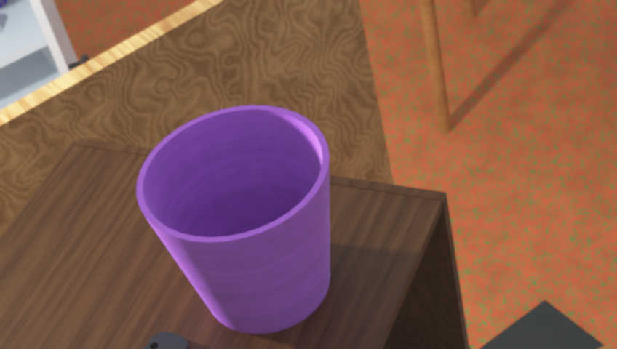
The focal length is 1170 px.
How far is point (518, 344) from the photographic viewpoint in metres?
1.133

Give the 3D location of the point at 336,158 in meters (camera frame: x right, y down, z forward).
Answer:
(0.031, -0.017, 1.278)

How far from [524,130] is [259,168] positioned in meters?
1.819

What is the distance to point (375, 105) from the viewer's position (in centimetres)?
127.3

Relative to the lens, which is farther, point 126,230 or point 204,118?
point 126,230

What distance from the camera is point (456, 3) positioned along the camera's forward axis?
2.677 m

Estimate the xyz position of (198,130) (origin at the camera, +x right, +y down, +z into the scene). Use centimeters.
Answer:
(-5.2, -2.1, 55.1)

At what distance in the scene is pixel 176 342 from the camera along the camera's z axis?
0.552 m

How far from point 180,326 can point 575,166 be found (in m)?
1.761

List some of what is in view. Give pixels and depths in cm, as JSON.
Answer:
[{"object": "cup", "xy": [241, 194], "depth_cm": 57.5}]

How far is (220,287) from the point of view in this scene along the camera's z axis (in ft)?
1.708

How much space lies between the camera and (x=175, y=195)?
0.551m

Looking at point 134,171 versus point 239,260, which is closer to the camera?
point 239,260

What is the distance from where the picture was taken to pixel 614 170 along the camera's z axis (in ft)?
7.223

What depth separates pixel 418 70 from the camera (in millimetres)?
2526

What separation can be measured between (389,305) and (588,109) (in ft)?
6.142

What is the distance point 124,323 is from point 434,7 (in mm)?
1664

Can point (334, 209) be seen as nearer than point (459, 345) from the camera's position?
Yes
